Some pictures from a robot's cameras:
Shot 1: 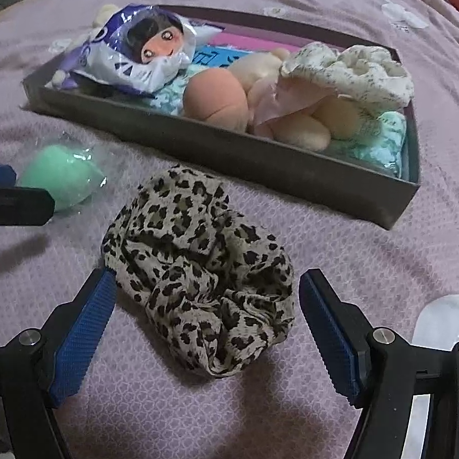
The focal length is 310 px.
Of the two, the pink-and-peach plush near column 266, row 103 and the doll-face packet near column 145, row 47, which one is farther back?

The doll-face packet.

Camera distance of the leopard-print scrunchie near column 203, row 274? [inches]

~5.4 inches.

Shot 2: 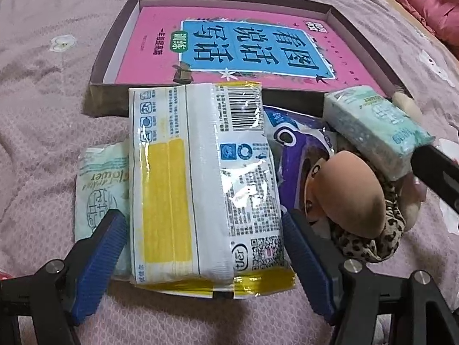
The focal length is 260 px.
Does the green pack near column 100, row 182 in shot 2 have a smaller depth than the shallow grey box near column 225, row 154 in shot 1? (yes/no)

Yes.

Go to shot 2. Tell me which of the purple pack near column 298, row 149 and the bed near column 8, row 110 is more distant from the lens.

The bed.

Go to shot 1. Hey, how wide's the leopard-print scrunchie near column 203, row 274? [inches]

~2.5 inches.

